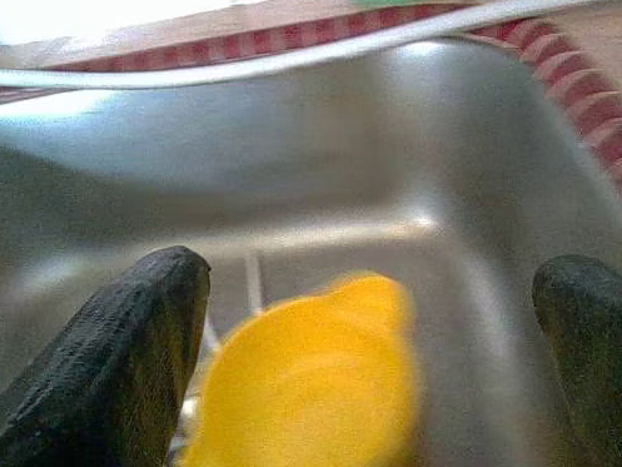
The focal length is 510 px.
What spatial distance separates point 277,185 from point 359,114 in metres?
0.07

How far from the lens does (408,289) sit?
1.092ft

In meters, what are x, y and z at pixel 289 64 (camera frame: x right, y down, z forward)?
(-0.012, -0.094, 0.279)

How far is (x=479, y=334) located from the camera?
28.6 centimetres

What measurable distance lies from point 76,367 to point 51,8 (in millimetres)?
388

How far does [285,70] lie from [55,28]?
0.670 feet

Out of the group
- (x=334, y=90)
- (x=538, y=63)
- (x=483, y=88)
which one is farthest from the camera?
(x=334, y=90)

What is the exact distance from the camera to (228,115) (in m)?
0.31

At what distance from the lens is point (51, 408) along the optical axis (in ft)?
0.18

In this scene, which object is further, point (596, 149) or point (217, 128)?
point (217, 128)

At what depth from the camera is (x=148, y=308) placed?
0.245ft

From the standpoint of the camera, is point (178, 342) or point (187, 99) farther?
point (187, 99)

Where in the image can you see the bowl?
(300, 408)

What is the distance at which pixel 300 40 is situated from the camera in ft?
0.97

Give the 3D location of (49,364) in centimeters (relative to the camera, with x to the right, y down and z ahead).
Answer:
(-3.2, 1.6, 6.2)

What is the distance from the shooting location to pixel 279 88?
11.61 inches

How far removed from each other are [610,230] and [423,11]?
0.17m

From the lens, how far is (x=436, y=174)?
310mm
